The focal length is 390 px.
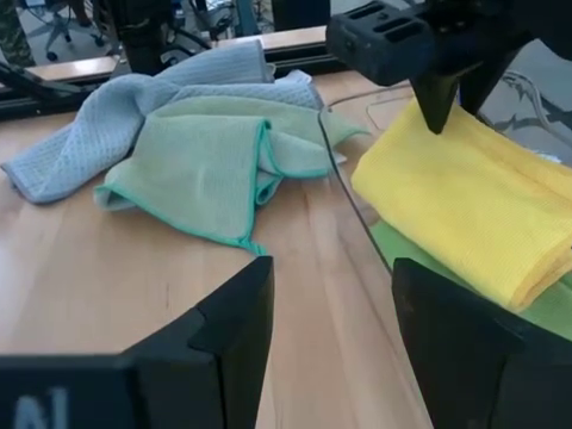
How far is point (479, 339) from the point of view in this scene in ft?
0.22

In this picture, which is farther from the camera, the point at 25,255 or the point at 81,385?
the point at 25,255

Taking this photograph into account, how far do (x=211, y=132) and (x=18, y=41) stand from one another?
1.66 m

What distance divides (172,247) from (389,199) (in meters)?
0.19

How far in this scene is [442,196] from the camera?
266 millimetres

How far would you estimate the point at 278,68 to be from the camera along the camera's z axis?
1.746 ft

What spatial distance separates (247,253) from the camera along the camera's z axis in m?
0.34

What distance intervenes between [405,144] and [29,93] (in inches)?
20.14

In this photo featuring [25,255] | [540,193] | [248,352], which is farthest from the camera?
[25,255]

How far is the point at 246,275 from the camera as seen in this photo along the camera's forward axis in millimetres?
92

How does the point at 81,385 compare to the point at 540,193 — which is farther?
the point at 540,193

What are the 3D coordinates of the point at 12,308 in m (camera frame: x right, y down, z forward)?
(-0.220, 0.076, 0.319)

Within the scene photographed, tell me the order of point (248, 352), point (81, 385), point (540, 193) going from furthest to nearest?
point (540, 193), point (248, 352), point (81, 385)

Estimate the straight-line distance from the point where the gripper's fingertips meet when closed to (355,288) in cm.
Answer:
19.6

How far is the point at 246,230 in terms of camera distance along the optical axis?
1.136ft

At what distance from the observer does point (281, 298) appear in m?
0.30

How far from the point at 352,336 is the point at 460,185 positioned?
0.13 metres

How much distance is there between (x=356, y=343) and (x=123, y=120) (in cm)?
35.8

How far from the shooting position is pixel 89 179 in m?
0.43

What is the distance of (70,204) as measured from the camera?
0.41 metres

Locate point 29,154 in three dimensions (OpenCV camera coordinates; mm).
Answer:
(-288, -68, 444)

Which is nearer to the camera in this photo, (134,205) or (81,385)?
(81,385)

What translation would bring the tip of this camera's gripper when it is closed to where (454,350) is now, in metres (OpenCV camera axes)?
(0.018, 0.008, -0.034)

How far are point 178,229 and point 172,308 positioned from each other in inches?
3.39

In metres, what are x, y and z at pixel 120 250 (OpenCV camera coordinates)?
(-0.147, 0.033, 0.352)

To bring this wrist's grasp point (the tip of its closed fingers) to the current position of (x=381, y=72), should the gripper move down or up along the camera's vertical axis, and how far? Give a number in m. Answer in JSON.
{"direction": "up", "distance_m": 0.090}

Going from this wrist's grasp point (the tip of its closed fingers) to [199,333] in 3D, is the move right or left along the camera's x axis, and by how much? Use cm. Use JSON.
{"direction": "left", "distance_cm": 3.0}
